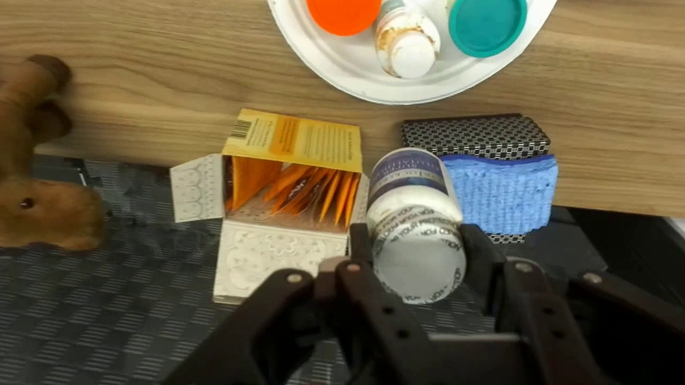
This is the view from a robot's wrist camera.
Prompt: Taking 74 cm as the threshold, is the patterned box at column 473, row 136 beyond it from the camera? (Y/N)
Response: N

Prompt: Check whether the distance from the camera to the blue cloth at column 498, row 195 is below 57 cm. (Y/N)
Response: Y

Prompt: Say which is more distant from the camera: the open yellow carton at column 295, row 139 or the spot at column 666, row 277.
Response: spot at column 666, row 277

